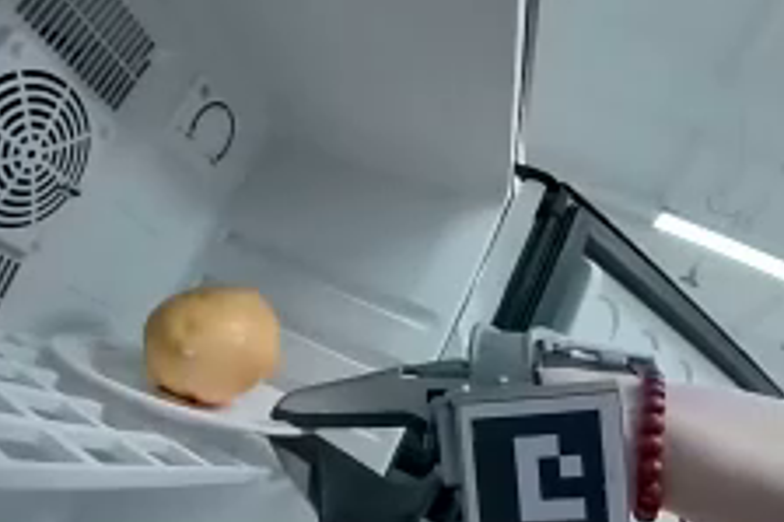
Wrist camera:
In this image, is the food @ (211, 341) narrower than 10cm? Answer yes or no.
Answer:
yes
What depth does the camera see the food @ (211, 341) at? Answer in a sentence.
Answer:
In this image, the depth of the food @ (211, 341) is roughly 25.0cm.
